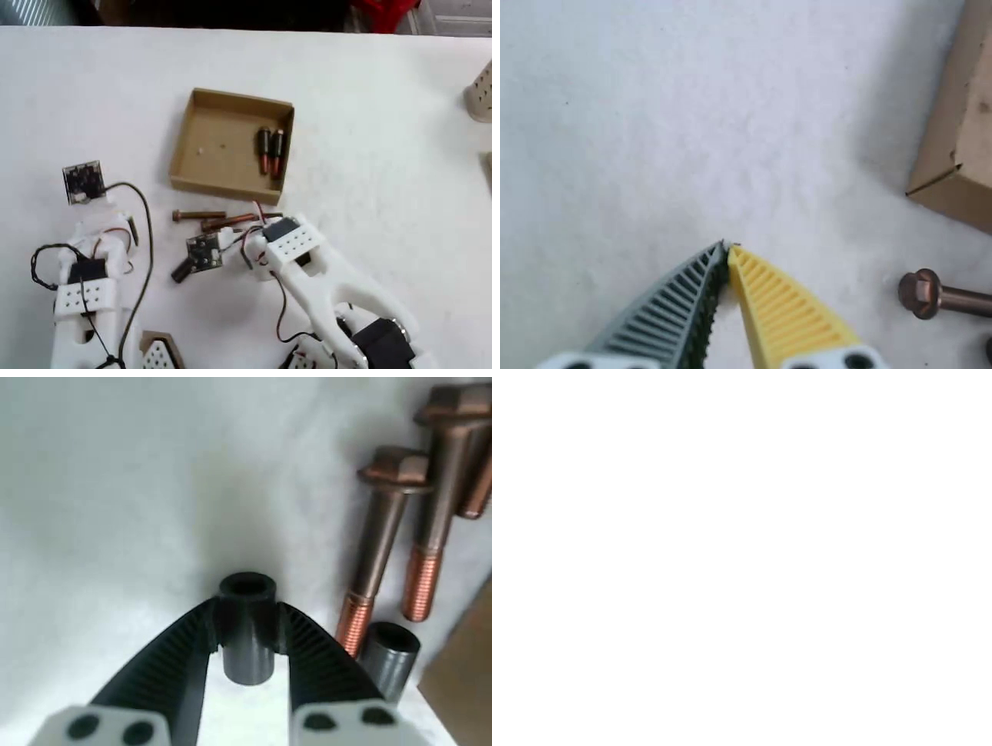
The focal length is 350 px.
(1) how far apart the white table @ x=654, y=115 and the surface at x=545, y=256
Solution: I'd say 0.074 m.
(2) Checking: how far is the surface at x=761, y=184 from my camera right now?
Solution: 0.154 m from the camera.
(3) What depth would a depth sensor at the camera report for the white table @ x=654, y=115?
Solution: That's 0.158 m.
